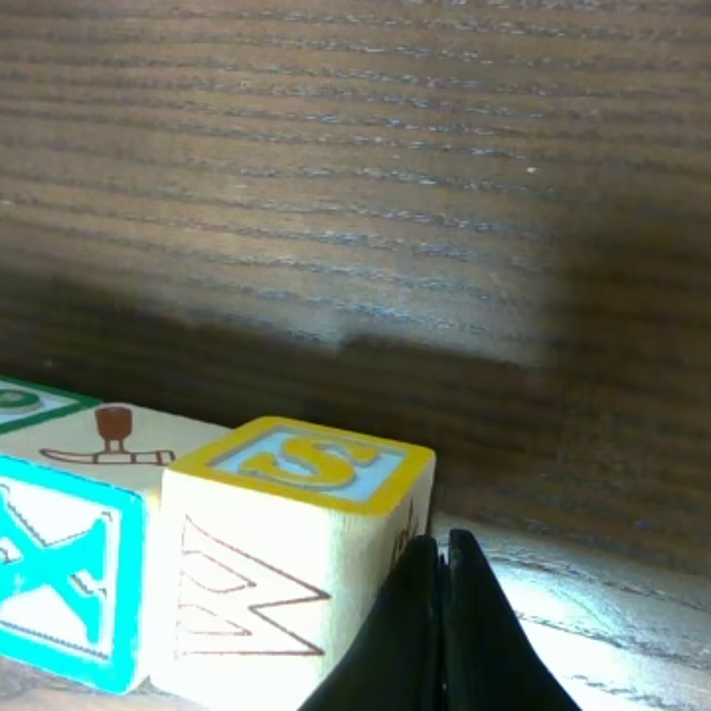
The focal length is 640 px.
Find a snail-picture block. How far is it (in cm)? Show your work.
Location: (297, 500)
Opposite edges: (161, 549), (379, 582)
Size in pixels = √((379 − 161)² + (582 − 549)²) = 220 px
Real size ≈ 2.9 cm
Depth = focal length × real size / size in pixels = 640 × 2.9 / 220 = 8.4 cm
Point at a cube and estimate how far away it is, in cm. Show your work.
Location: (64, 476)
Opposite edges: (24, 660), (108, 405)
Size in pixels = √((108 − 24)² + (660 − 405)²) = 268 px
Real size ≈ 4.0 cm
Depth = focal length × real size / size in pixels = 640 × 4.0 / 268 = 9.6 cm
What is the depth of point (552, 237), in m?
0.098
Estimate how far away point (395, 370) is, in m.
0.107
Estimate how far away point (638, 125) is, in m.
0.093
